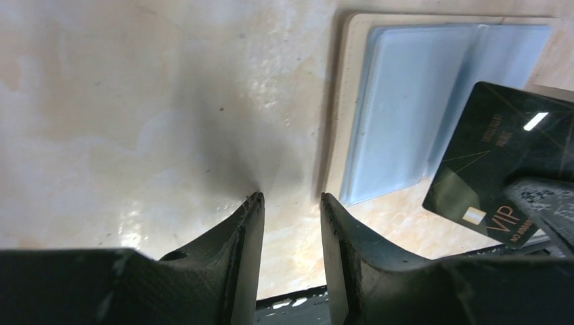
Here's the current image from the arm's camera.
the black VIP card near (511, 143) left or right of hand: right
